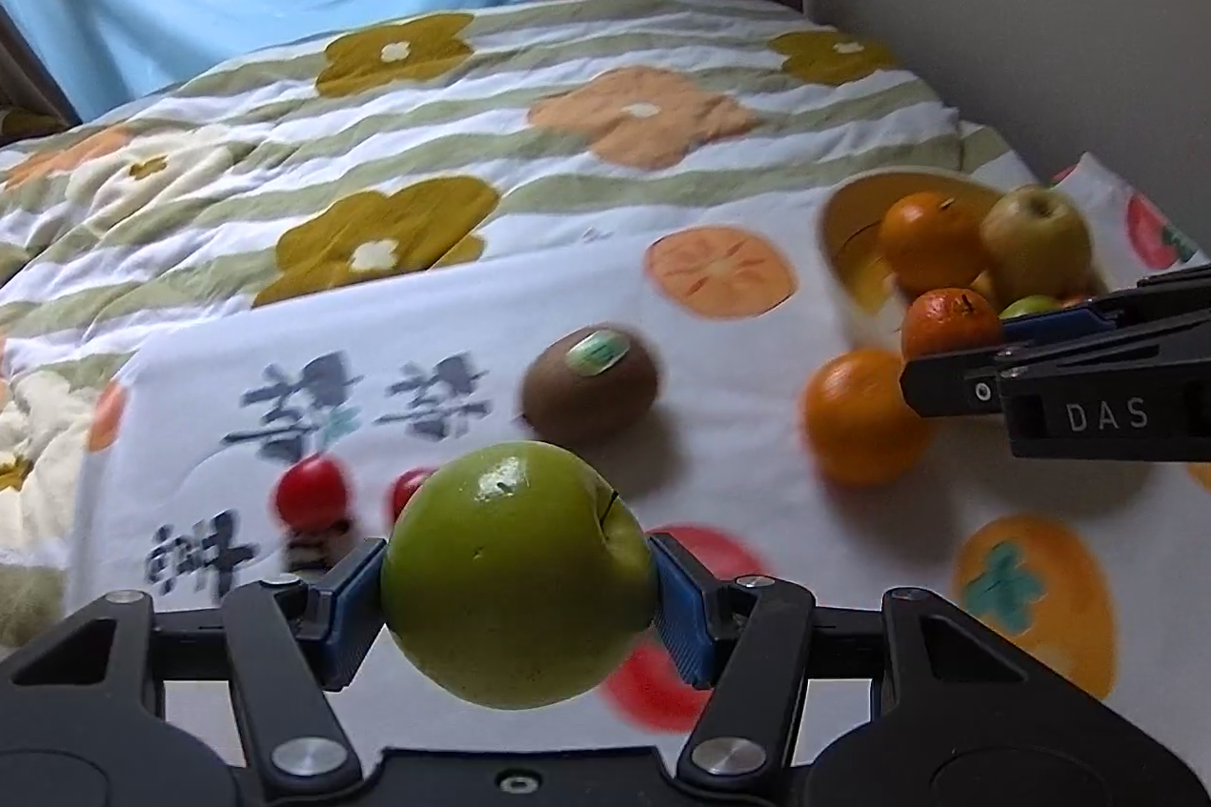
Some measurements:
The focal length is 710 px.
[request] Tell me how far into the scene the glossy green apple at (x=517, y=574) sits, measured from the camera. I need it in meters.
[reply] 0.114 m
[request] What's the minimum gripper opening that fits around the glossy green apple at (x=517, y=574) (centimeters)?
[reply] 4.9 cm
